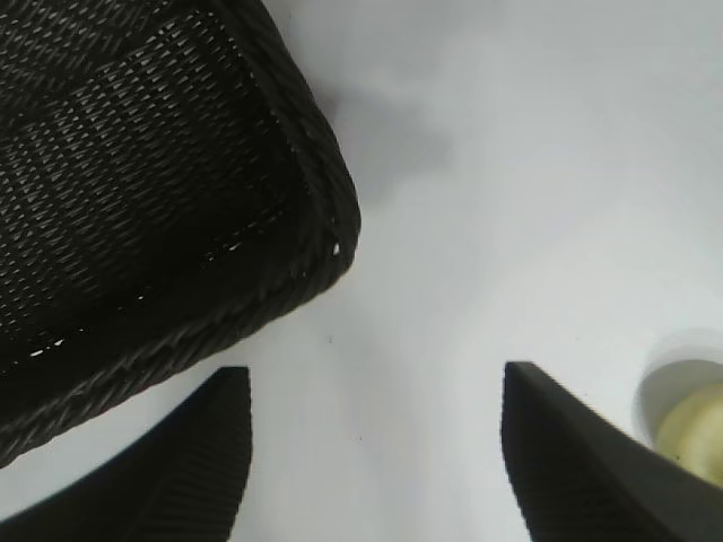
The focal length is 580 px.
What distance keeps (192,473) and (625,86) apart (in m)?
0.278

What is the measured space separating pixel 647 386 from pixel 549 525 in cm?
22.4

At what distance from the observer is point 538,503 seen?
0.102 m

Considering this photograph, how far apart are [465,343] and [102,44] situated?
24.9cm

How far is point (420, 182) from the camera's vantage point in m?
0.308

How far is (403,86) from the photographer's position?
12.14 inches

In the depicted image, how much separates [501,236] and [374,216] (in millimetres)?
68

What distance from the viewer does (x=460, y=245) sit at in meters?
0.306

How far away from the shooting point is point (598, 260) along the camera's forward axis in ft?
0.961

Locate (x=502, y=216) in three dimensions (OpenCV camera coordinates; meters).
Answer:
(0.071, -0.022, 0.301)

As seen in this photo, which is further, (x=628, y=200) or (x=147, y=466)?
(x=628, y=200)

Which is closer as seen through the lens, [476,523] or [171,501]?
[171,501]

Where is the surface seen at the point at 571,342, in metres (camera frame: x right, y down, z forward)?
(0.105, 0.043, 0.298)

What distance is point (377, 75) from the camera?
31.1 cm

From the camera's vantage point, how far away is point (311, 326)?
1.059 ft

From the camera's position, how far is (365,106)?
31.3cm

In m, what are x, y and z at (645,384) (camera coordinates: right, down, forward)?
(0.140, 0.063, 0.292)

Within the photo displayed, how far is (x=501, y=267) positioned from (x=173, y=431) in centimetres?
23.5

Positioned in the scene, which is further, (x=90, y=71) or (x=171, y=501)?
(x=90, y=71)

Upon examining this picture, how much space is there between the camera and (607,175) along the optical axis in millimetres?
290

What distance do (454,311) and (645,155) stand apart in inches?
4.78
